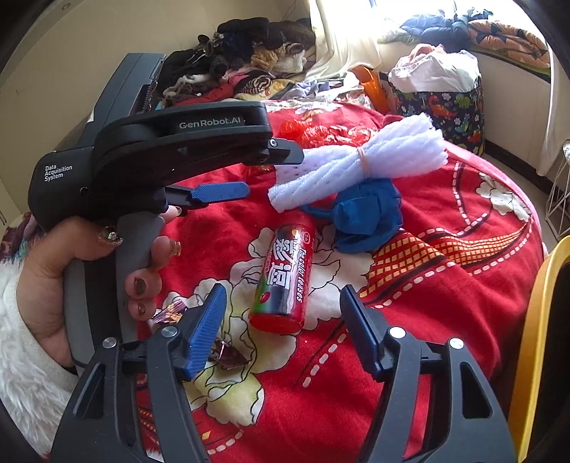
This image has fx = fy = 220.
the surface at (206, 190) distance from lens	7.3 in
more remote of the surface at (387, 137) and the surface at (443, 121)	the surface at (443, 121)
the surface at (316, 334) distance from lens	4.9 in
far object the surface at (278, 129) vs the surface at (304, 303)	the surface at (278, 129)
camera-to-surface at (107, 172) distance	2.6 in
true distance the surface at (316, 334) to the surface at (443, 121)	43.1 in
